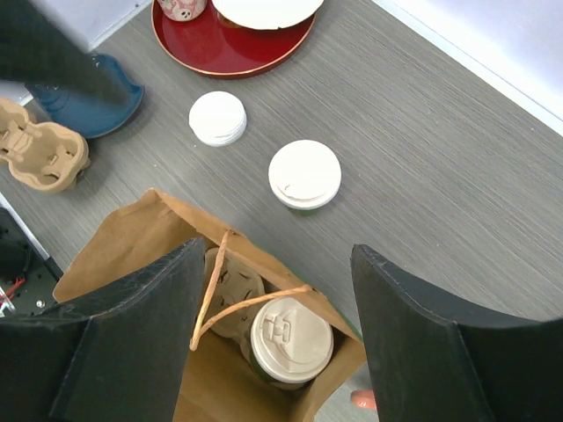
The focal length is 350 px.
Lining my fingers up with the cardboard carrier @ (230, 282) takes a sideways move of 7.3 cm left.
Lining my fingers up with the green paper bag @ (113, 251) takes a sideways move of 14.0 cm left.
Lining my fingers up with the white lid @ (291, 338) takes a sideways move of 1.2 cm right.
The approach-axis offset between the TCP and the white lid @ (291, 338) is 4.5 cm.
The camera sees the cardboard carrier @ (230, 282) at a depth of 49.3 cm.
